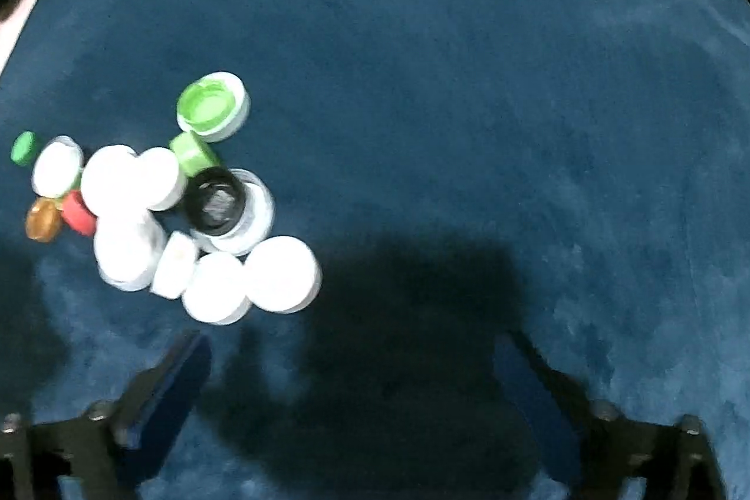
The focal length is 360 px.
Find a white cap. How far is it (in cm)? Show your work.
Pixel: (282, 271)
Edge pixels: (279, 236), (286, 312)
Apparent size = sqrt((286 - 279)**2 + (312 - 236)**2) = 76 px
Real size ~ 3.1 cm
Distance = focal length * real size / apparent size = 360 * 3.1 / 76 = 14.7 cm
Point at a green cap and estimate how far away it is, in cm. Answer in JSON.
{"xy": [194, 154], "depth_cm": 15.3}
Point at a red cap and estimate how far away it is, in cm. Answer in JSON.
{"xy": [76, 213], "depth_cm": 15.3}
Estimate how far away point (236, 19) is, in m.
0.19
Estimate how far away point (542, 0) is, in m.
0.17
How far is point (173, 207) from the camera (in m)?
0.17
